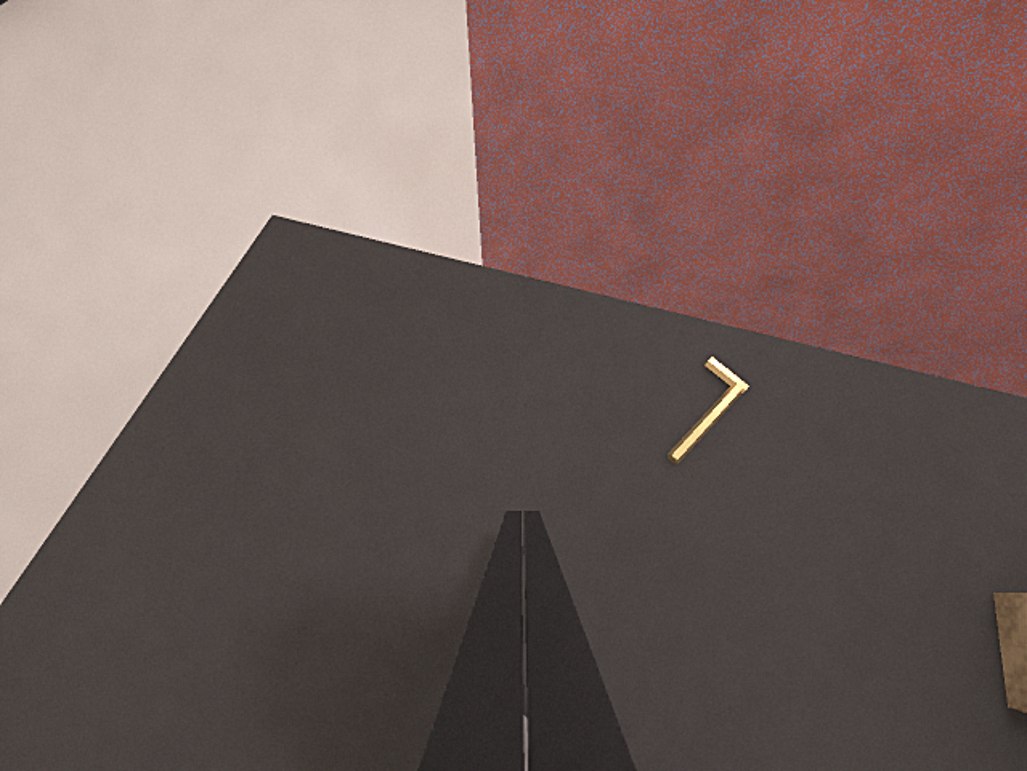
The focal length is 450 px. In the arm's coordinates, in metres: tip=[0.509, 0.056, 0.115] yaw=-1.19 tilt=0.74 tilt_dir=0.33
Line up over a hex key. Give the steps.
Hex key: at (711, 413)
Going straight down, the gripper lands at: (518, 536)
Error right in the image ≈ 0.080 m
Error up in the image ≈ 0.047 m
Image right, in the arm's axes = (cos(yaw), sin(yaw)) = (cos(-1.19), sin(-1.19)) = (0.372, -0.928)
Image up, in the arm's axes = (-sin(yaw), cos(yaw)) = (0.928, 0.372)
Move = error right * image right + error up * image up = 0.080 * (0.372, -0.928) + 0.047 * (0.928, 0.372) = (0.073, -0.057) m
Goal = tip + move = (0.509, 0.056) + (0.073, -0.057) = (0.582, -0.001) m
Length of the move = sqrt(0.073^2 + (-0.057)^2) = 0.093 m
Lined up before the move (within 0.02 m)? 0.093 >= 0.02, so no
